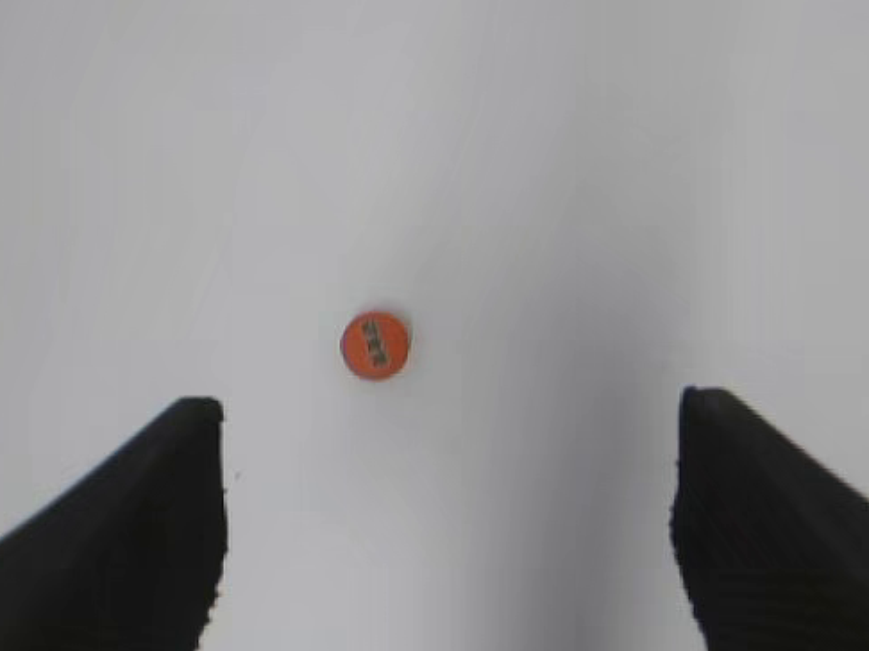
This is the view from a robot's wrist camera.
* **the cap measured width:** 3 centimetres.
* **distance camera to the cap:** 37 centimetres.
